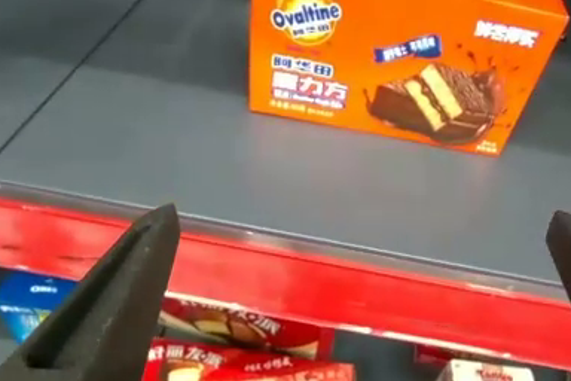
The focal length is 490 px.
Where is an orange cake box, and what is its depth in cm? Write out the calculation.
Position in the image: (402, 60)
Edge pixels: (249, 49), (546, 66)
Size in pixels = √((546 - 249)² + (66 - 49)²) = 297 px
True size ≈ 18.0 cm
Distance from the camera = focal length · true size / size in pixels = 490 · 18.0 / 297 = 29.7 cm
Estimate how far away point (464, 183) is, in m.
0.316
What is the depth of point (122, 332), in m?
0.088
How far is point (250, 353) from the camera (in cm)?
53.7
